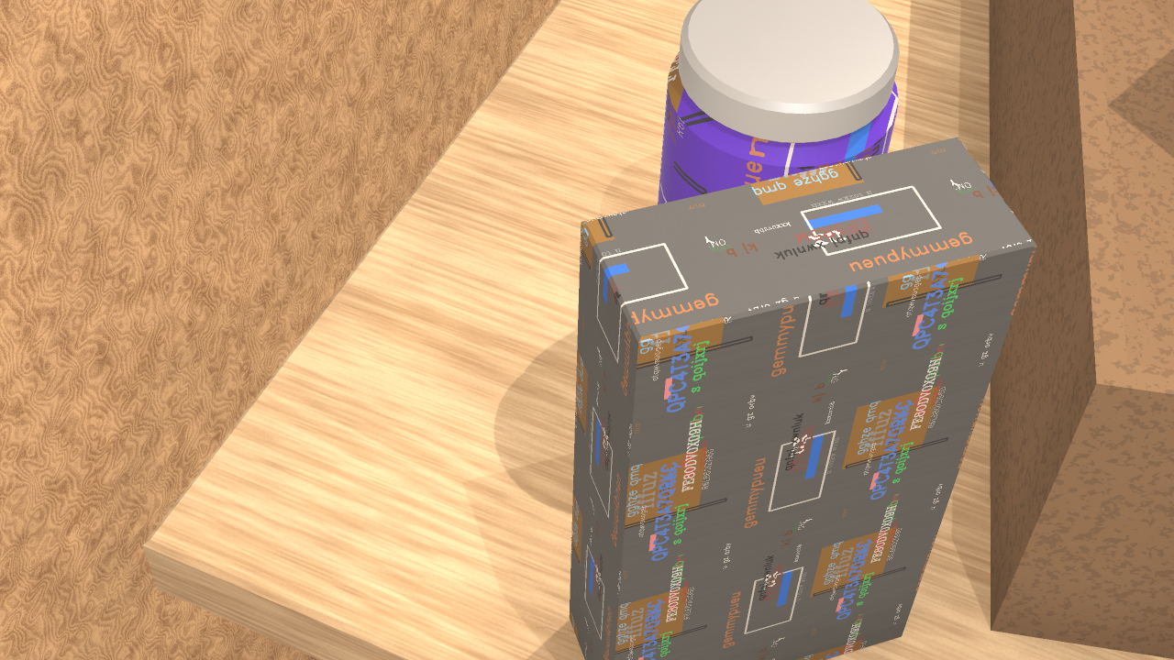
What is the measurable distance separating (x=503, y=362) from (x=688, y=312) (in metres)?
0.220

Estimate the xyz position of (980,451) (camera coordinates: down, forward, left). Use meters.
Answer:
(0.041, 0.523, -0.132)

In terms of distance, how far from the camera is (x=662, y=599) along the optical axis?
408 millimetres

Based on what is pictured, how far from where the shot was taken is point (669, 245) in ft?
1.123

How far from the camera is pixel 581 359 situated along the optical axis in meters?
0.378

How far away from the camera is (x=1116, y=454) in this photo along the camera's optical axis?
40.6cm

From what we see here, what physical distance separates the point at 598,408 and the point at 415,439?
0.525 feet

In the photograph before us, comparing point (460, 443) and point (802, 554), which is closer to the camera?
point (802, 554)

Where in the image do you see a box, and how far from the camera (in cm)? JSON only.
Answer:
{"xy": [781, 403], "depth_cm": 35.9}

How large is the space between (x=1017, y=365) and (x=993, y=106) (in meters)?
0.167

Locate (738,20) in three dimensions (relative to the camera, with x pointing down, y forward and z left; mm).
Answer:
(-93, 469, -46)

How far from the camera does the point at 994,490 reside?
505 millimetres

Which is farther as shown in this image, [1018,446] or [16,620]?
[16,620]

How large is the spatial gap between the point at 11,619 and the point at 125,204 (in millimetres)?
198

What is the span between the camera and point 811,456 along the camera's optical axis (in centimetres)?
38.1

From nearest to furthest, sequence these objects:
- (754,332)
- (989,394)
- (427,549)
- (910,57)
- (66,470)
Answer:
(754,332) < (427,549) < (989,394) < (910,57) < (66,470)

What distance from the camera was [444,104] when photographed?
98.1 centimetres

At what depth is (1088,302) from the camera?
1.343 ft
